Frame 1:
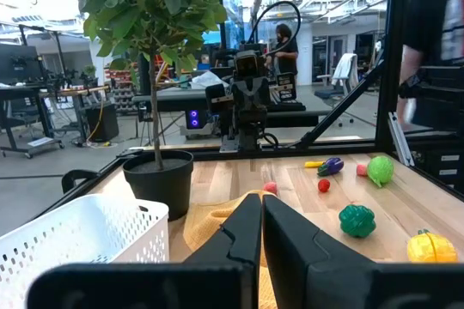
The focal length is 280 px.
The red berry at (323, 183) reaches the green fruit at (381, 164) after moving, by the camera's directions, 4.9 inches to the right, 1.5 inches up and 0.3 inches forward.
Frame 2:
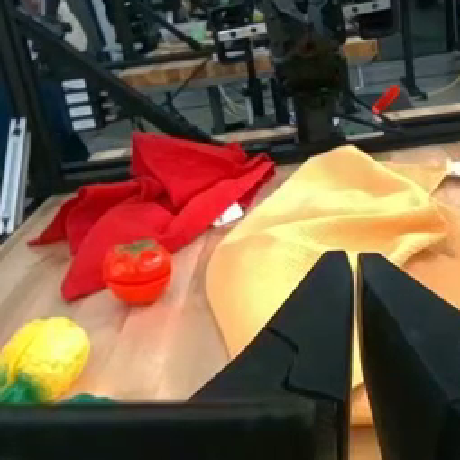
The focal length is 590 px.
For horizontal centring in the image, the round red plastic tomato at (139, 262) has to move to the right.
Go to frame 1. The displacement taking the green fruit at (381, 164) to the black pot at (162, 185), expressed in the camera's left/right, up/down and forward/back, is 16.8 inches to the left, 1.3 inches down and 4.4 inches back.
